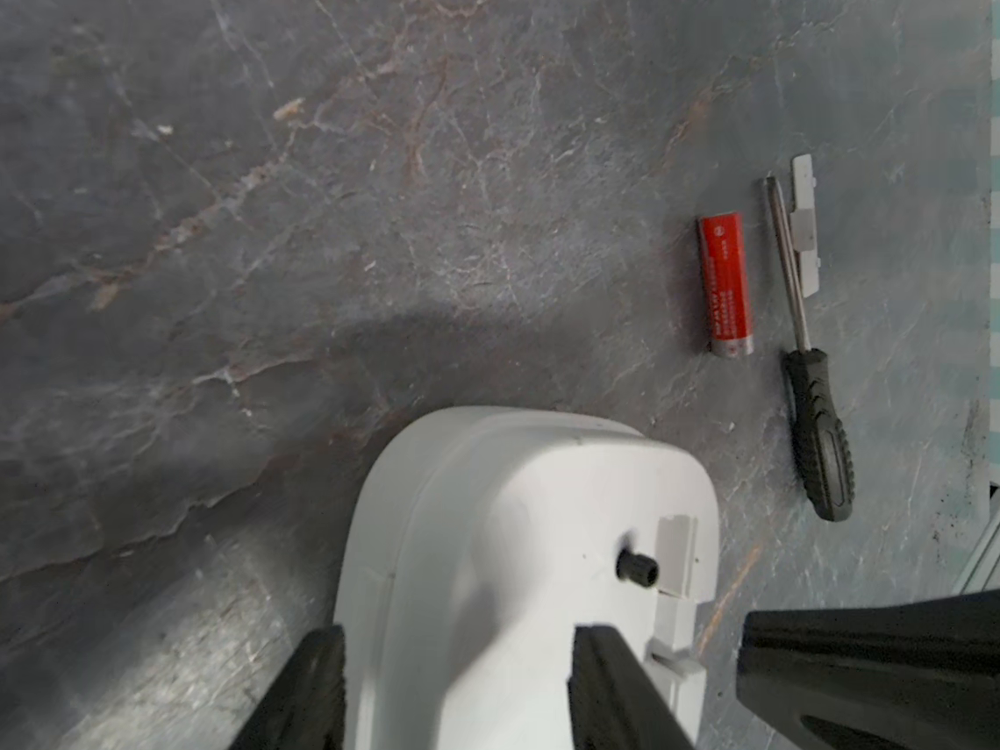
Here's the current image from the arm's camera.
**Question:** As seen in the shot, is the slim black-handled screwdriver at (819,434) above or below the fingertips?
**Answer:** Above

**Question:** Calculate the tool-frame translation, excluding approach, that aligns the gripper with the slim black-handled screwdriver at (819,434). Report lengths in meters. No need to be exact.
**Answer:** 0.16 m right, then 0.06 m down

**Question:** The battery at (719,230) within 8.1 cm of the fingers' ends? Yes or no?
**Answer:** No

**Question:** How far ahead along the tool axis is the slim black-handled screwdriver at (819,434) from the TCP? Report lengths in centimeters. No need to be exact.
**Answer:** 14 cm

